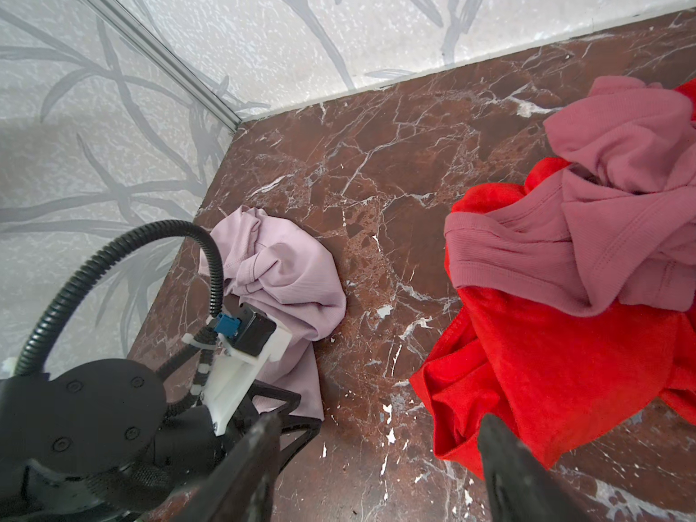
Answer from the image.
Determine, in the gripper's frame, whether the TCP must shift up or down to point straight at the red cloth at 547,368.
down
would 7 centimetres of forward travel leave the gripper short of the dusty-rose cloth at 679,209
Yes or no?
yes
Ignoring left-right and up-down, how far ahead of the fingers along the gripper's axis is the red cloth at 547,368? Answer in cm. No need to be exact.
9 centimetres
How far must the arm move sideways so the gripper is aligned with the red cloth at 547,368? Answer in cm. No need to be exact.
right by 12 centimetres
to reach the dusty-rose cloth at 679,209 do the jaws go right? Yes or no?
yes
